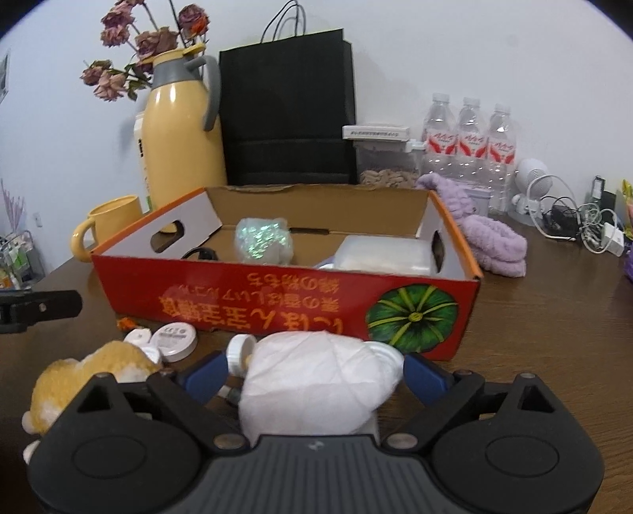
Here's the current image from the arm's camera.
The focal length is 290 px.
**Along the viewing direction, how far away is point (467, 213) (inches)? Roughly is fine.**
14 in

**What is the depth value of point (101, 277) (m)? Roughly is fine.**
0.24 m

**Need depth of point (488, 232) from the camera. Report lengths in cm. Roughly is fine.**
29 cm

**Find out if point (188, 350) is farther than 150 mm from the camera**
yes

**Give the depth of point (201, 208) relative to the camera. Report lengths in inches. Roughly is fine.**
15 in

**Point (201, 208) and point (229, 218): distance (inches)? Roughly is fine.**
2 in

